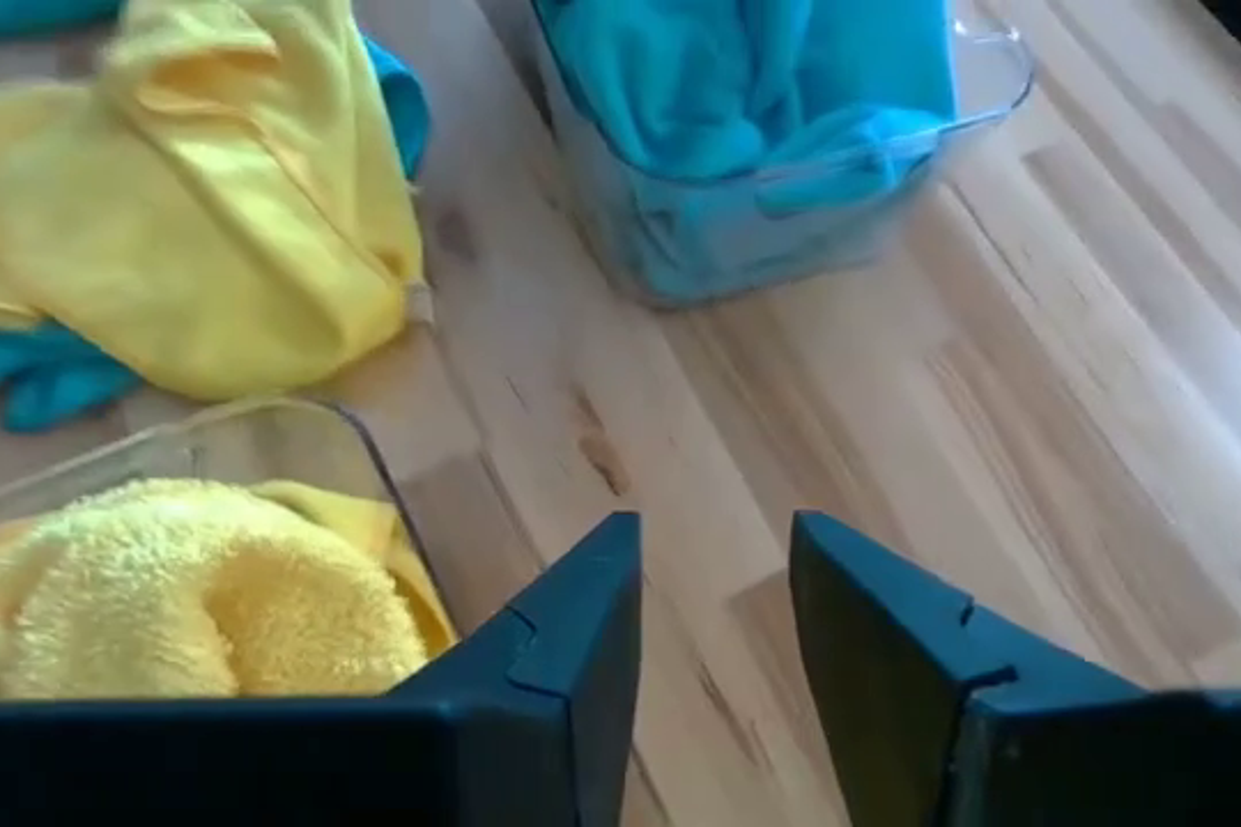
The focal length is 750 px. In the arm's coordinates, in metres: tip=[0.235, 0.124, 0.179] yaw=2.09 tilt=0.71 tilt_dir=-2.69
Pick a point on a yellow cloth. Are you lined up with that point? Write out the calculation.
Yellow cloth: pixel (166, 205)
Where the gripper would land, going straight down: (652, 634)
Error right in the picture ≈ -0.198 m
Error up in the picture ≈ 0.161 m
Picture right, in the arm's axes = (cos(yaw), sin(yaw)) = (cos(2.09), sin(2.09)) = (-0.496, 0.868)
Picture up, in the arm's axes = (-sin(yaw), cos(yaw)) = (-0.868, -0.496)
Move = error right × picture right + error up × picture up = -0.198 × (-0.496, 0.868) + 0.161 × (-0.868, -0.496) = (-0.042, -0.252) m
Goal = tip + move = (0.235, 0.124) + (-0.042, -0.252) = (0.193, -0.128) m
Length of the move = √((-0.042)² + (-0.252)²) = 0.255 m
Lined up (within 0.02 m)? 0.255 ≥ 0.02, so no
